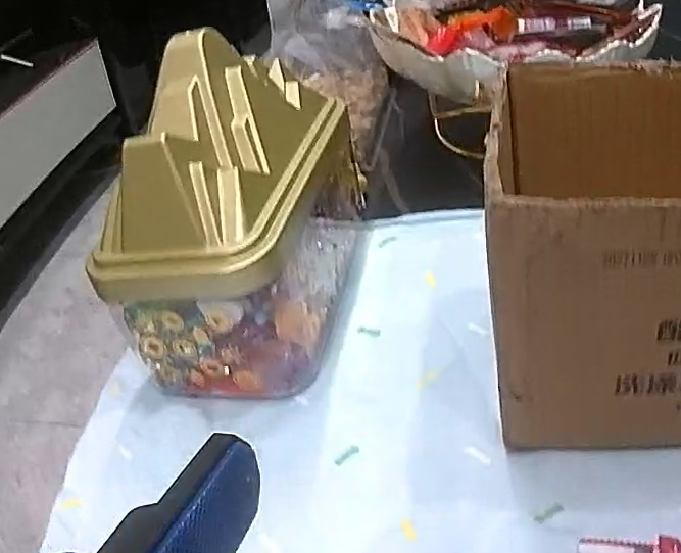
1. Camera-to-surface at [622, 196] range? No need to be exact.
about 35 cm
2. Depth-wise, the gold-lidded candy jar at [228, 221] or the tiered snack bowl at [514, 17]: which comes first?
the gold-lidded candy jar
3. Is the surface at [31, 122] in front of the surface at [619, 512], as seen from the camera?
nope
4. Where along the depth axis is the surface at [145, 546], counting from the camera? No need to be exact.
about 8 cm
5. Which one is more distant from the lens: the surface at [361, 295] or the surface at [230, 291]?
the surface at [361, 295]
6. How far is the surface at [81, 526] from where the picture was taken? No need to be exact.
about 32 cm
